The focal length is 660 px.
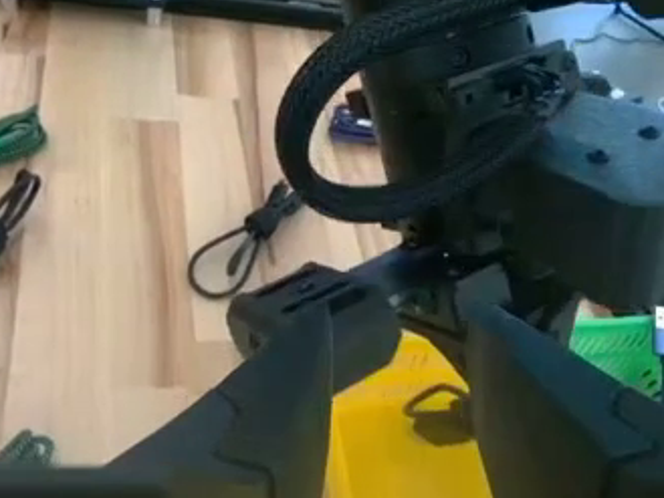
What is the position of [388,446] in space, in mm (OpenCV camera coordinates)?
(31, 106, 358)

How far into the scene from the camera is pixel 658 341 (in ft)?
1.256

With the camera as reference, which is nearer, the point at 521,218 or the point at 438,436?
the point at 521,218

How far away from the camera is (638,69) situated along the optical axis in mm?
2473

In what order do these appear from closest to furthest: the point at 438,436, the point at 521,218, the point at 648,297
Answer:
the point at 648,297 → the point at 521,218 → the point at 438,436

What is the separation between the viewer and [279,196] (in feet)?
1.428

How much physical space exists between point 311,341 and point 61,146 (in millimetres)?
386

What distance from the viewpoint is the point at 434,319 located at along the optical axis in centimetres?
21.0

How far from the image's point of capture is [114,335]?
35.7 centimetres

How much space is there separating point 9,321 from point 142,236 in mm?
88

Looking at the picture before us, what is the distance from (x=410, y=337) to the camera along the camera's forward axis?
34.2cm

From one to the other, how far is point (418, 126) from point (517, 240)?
0.149 feet

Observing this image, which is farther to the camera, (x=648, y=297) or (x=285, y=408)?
(x=648, y=297)

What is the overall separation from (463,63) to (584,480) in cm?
14.2

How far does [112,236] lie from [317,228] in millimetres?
131

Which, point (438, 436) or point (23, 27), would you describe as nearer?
point (438, 436)

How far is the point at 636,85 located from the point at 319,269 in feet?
8.340

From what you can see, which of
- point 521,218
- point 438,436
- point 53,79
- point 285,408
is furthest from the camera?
point 53,79

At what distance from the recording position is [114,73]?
1.566ft

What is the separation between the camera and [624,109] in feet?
0.600

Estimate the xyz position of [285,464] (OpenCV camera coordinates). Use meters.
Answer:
(-0.004, 0.020, 0.061)

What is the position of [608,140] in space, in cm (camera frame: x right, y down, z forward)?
(7.4, -2.9, 17.3)

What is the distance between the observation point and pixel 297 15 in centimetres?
56.6
